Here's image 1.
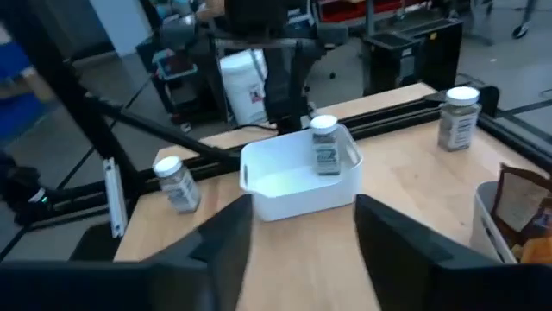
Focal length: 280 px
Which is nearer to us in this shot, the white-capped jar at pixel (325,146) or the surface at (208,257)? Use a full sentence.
Of the two, the white-capped jar at pixel (325,146) and the surface at (208,257), the one nearest the camera is the surface at (208,257).
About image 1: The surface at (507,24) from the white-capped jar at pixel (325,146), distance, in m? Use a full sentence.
Going straight from the surface at (507,24) to the white-capped jar at pixel (325,146) covers 3.964 m.
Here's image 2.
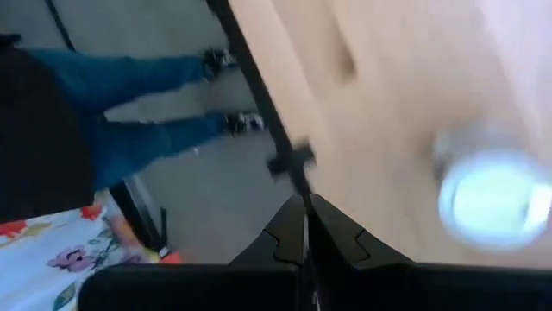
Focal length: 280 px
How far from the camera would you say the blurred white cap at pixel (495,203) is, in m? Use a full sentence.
Looking through the camera, the blurred white cap at pixel (495,203) is about 0.132 m away.
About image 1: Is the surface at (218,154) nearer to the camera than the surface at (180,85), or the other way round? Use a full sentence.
Looking at the surface at (180,85) and the surface at (218,154), the camera sits closer to the surface at (218,154).
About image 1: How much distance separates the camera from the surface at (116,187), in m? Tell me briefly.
The surface at (116,187) is at a depth of 0.545 m.
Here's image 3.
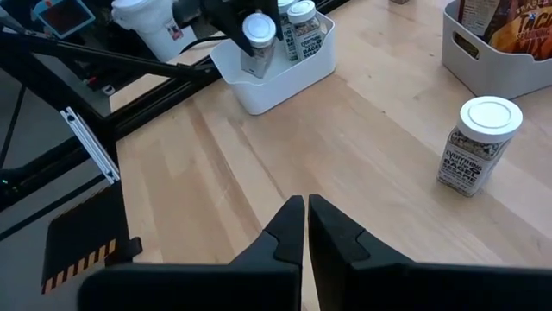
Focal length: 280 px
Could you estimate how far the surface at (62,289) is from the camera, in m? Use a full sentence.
Seen from the camera, the surface at (62,289) lies at a depth of 1.398 m.
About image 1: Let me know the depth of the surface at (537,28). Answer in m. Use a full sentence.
The estimated depth of the surface at (537,28) from the camera is 2.910 m.
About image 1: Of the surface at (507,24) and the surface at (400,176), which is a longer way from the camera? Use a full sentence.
Of the surface at (507,24) and the surface at (400,176), the one with the larger depth is the surface at (507,24).
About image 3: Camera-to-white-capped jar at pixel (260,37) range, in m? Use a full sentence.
By my estimate, the white-capped jar at pixel (260,37) is 0.373 m from the camera.
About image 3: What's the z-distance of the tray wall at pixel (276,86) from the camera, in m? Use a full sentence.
The tray wall at pixel (276,86) has a depth from the camera of 0.452 m.
